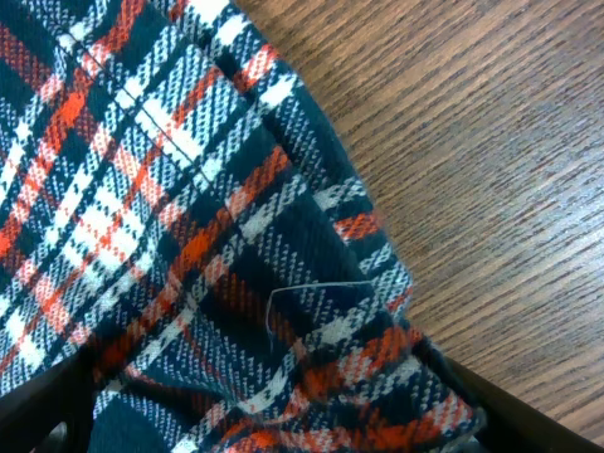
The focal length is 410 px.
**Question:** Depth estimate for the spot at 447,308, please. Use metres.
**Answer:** 0.096 m.

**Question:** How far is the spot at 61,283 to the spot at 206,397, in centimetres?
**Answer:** 4.2 cm.

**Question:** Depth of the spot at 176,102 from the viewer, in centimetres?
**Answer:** 7.7 cm.

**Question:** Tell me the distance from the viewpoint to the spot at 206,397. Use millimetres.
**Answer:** 93 mm.

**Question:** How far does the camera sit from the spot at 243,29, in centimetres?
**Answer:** 7.7 cm.

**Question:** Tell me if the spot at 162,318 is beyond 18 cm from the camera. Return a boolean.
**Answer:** False

